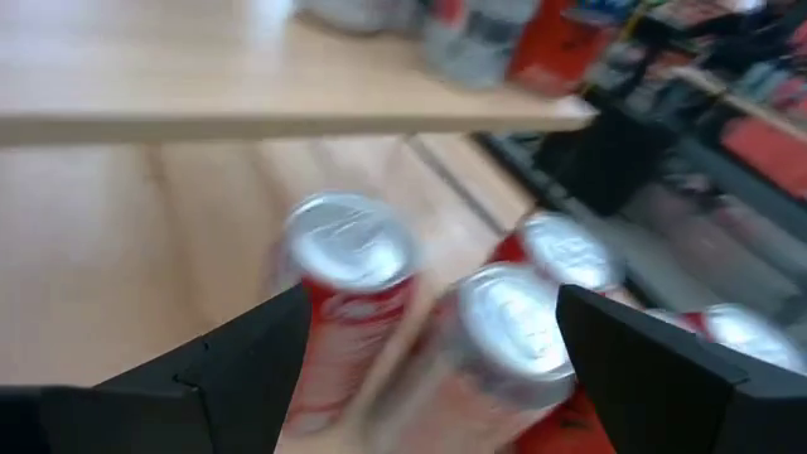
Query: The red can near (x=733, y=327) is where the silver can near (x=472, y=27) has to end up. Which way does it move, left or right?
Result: right
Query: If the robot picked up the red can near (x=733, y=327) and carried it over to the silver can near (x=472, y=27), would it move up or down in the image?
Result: up
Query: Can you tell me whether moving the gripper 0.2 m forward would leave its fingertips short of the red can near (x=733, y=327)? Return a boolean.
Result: false
